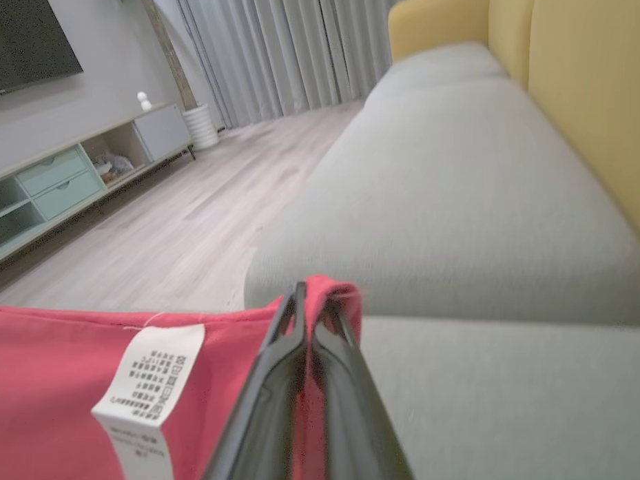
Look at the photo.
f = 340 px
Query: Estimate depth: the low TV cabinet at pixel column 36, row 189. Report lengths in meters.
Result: approximately 1.81 m
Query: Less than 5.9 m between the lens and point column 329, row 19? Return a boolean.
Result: true
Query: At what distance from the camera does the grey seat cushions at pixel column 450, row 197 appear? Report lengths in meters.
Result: approximately 0.53 m
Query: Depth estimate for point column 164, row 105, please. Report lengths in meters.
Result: approximately 2.70 m
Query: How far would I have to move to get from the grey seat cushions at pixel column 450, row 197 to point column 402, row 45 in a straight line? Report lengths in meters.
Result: approximately 2.23 m
